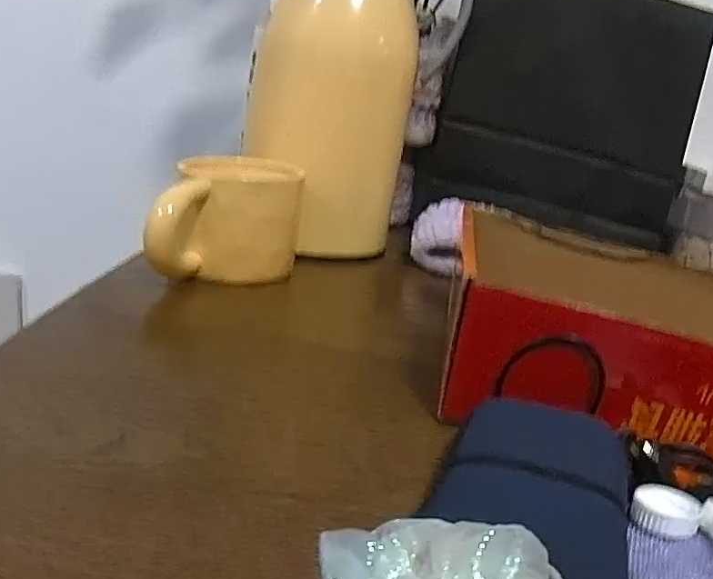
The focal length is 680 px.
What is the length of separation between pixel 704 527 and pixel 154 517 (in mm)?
214

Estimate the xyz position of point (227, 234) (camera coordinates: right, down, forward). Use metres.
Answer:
(-0.088, -0.040, 0.460)

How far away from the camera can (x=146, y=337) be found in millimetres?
370

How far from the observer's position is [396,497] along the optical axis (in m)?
0.251

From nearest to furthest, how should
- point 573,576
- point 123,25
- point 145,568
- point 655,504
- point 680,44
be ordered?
point 573,576, point 145,568, point 655,504, point 680,44, point 123,25

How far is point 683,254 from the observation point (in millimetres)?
670

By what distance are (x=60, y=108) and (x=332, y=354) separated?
2.234 feet

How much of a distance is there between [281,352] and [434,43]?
16.85 inches

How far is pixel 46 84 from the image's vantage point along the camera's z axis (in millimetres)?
838

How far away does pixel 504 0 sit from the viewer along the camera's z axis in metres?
0.648

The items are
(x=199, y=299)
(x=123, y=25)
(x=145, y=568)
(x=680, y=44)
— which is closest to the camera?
(x=145, y=568)

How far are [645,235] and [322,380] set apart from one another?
1.547 feet

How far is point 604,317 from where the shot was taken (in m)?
0.283

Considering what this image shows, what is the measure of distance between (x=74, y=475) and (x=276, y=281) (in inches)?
10.57

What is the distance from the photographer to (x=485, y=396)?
304 mm

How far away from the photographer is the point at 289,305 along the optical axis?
44.5 cm

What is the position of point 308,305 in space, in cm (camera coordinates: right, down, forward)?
(-3.2, 1.0, 45.1)

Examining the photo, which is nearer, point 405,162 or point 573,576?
point 573,576

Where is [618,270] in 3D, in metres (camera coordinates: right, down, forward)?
(0.199, -0.021, 0.495)

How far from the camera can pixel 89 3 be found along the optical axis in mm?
802

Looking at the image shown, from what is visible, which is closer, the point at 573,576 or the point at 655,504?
the point at 573,576

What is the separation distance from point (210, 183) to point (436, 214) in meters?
0.209

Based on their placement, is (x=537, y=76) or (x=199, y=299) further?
(x=537, y=76)
